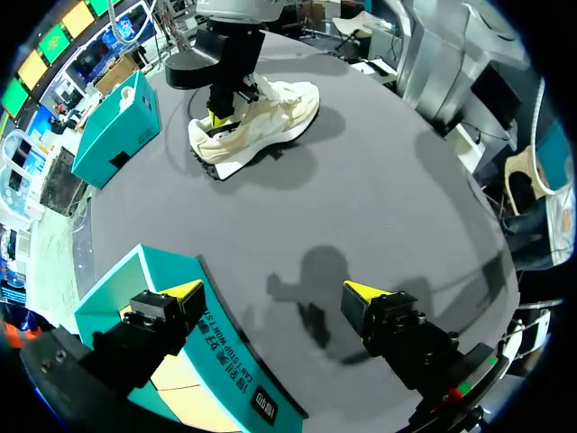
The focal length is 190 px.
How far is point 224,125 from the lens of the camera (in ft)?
0.954

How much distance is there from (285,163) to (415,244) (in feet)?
0.918

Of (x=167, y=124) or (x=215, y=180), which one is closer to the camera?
(x=215, y=180)

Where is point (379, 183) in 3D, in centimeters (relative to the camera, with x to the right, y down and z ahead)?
(17.6, -5.9, 31.3)

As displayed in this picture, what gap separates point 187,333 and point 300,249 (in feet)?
0.776

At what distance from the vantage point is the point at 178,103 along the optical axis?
46.8 centimetres

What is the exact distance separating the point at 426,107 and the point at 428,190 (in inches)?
21.57

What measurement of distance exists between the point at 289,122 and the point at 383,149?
196 millimetres

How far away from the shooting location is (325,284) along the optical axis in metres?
0.275

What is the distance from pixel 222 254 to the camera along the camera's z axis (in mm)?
307

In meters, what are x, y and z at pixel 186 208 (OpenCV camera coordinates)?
(-0.189, -0.014, 0.342)

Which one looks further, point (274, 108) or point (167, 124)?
point (167, 124)

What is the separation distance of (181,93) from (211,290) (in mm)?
623

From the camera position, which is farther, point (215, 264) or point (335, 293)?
point (215, 264)

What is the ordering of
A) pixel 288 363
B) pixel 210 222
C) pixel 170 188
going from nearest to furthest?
pixel 288 363, pixel 210 222, pixel 170 188

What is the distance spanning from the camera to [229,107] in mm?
248

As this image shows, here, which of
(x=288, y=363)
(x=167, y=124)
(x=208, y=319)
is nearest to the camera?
(x=208, y=319)

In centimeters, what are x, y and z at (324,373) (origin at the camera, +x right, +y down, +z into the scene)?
(6.8, 25.8, 22.7)

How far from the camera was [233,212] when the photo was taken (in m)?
0.328

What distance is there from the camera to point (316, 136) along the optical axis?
0.357 m

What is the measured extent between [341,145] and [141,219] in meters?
0.463

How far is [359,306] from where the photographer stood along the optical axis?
83mm

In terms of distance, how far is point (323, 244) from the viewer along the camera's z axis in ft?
0.965
